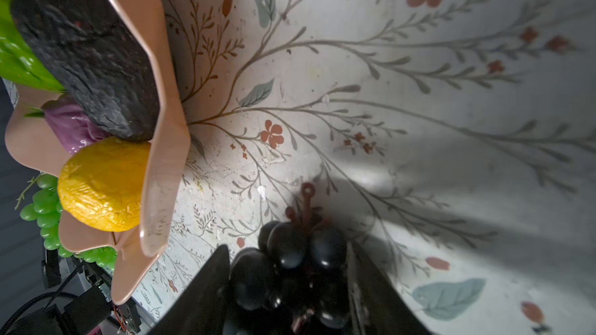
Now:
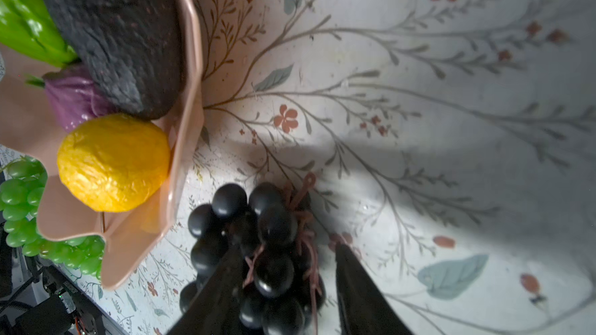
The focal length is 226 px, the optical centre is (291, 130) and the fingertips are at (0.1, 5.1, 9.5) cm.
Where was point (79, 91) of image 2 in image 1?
[75, 118]
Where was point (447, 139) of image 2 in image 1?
[435, 158]
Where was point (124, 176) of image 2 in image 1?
[118, 201]
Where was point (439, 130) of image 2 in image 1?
[427, 149]
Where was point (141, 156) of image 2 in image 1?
[134, 180]
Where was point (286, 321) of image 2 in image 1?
out of view
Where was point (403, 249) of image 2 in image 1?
[396, 267]
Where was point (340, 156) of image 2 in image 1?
[326, 172]
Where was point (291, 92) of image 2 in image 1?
[274, 108]
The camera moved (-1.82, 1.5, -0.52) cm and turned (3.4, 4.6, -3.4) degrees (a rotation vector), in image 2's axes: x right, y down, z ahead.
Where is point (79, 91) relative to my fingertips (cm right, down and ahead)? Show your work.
Same point in image 1: (75, 118)
Lens distortion: small
With the camera's turn undone = (75, 118) rotated by (-3.4, -4.6, 3.4) degrees = (39, 117)
Disparity in x = 39 - 79 = -40 px
Pixels from centre = 39 - 291 = -252 px
Depth = (focal length × move right - pixels from centre × move ahead) / disparity = (226 × (-1.82) - (-252) × (-0.52)) / (-40) = (-411.32 - 131.04) / (-40) = -542.36 / (-40) = 13.6 cm
Right of the camera ≈ -12.8 cm
Down from the camera ≈ -2.2 cm
Offset = (right, down, depth) - fingertips = (-12.8, -2.2, 13.6) - (0.1, 5.1, 9.5) = (-12.9, -7.3, 4.1) cm
Between the fingers? no
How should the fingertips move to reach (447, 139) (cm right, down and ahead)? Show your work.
Same point in image 1: (435, 158)
Lens distortion: small
With the camera's turn undone = (435, 158) rotated by (-3.4, -4.6, 3.4) degrees = (410, 178)
Disparity in y = 178 - 139 = 39 px
Pixels from centre = 178 - 130 = 48 px
Depth = (focal length × move down - pixels from centre × move ahead) / disparity = (226 × 1.5 - 48 × (-0.52)) / 39 = (339 - (-24.96)) / 39 = 363.96 / 39 = 9.3 cm
Right of the camera = (x - centre x) × depth / focal length = (447 - 291) × 9.3 / 226 = 6.4 cm
Down from the camera = (y - centre y) × depth / focal length = (139 - 130) × 9.3 / 226 = 0.4 cm
Offset = (right, down, depth) - fingertips = (6.4, 0.4, 9.3) - (0.1, 5.1, 9.5) = (6.3, -4.7, -0.2) cm
Between the fingers? no
